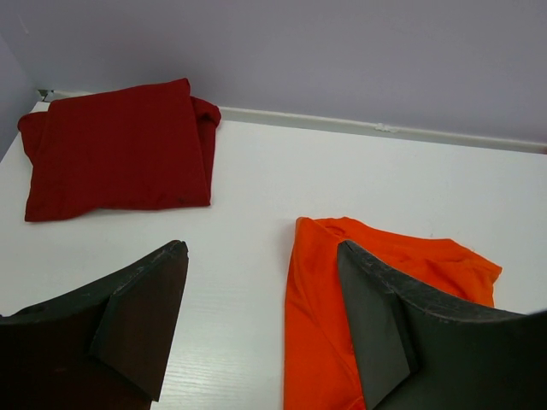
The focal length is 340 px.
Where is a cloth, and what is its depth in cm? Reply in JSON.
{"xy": [130, 149], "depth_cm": 48.0}
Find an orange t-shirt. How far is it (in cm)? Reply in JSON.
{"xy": [321, 375], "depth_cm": 37.6}
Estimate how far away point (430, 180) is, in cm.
54.7
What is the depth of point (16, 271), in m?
0.41
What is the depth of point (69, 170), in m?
0.46
